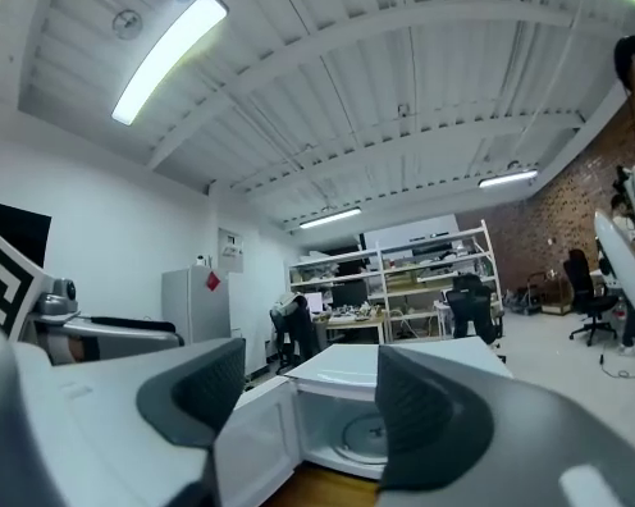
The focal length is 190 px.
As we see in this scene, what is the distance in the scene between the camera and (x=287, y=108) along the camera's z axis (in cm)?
209.0

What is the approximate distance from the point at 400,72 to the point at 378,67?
11.66 inches

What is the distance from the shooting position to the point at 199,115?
1743 millimetres

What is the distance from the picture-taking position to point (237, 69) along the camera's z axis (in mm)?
1417

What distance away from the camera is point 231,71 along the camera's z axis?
1414 mm

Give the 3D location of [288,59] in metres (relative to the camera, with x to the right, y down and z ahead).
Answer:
(-0.270, -1.907, 1.370)

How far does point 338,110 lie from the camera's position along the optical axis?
7.242ft

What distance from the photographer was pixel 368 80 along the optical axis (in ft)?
5.896

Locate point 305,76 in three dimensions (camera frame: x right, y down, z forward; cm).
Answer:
(-12.3, -201.9, 170.2)

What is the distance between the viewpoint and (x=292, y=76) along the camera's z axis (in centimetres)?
167.9

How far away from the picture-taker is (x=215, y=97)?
65.12 inches

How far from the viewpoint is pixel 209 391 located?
64mm

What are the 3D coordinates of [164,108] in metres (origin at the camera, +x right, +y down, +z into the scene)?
(-1.850, -1.730, 1.571)
